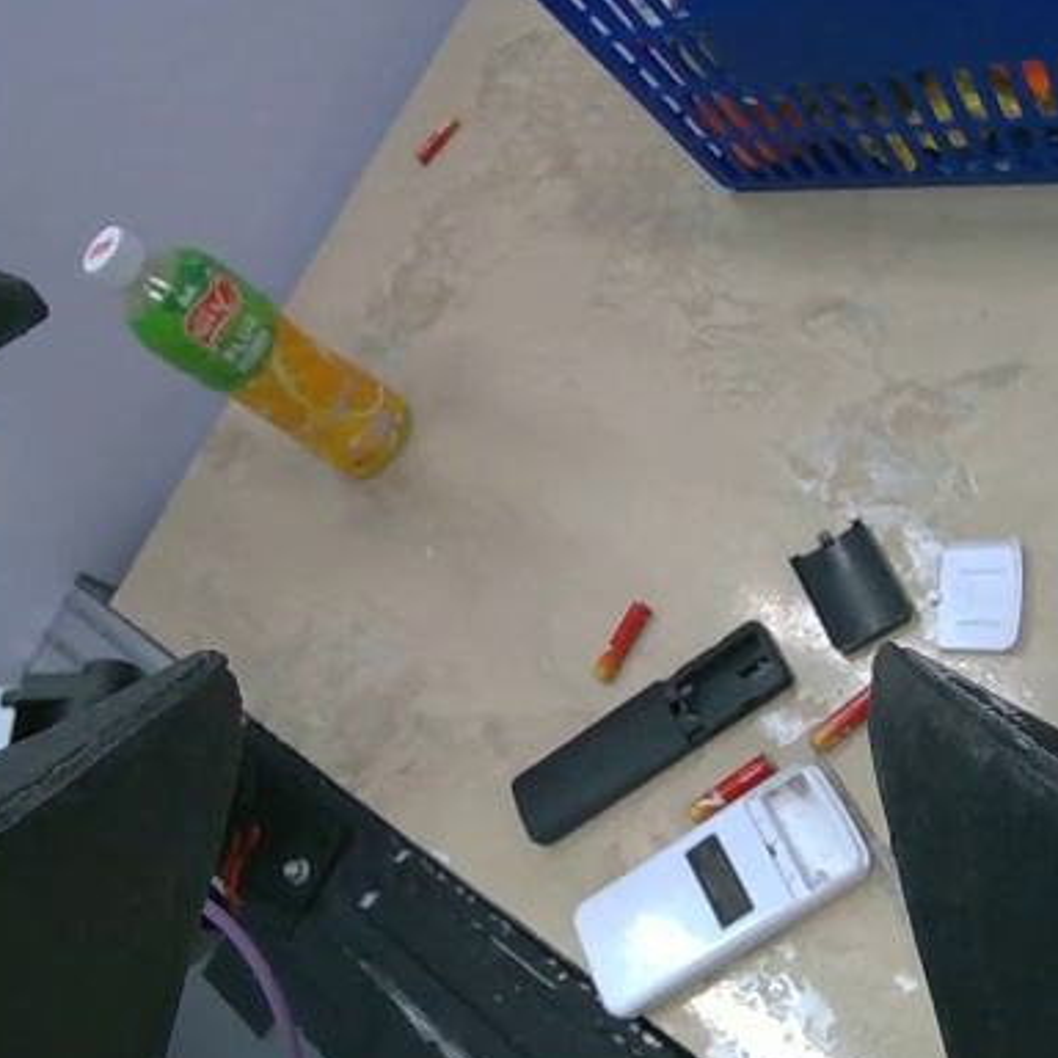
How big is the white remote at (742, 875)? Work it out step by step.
Real size ≈ 13.1 cm
Edges: (591, 968), (847, 811)
Apparent size = √((847 − 591)² + (968 − 811)²) = 300 px
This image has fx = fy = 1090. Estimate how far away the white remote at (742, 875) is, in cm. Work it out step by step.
Depth = focal length × real size ÷ apparent size = 1090 × 13.1 ÷ 300 = 47.6 cm
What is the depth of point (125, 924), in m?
0.11
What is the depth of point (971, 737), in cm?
11.1
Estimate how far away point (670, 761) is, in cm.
50.6
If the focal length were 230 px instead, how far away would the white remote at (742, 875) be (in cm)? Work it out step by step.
Depth = focal length × real size ÷ apparent size = 230 × 13.1 ÷ 300 = 10.0 cm
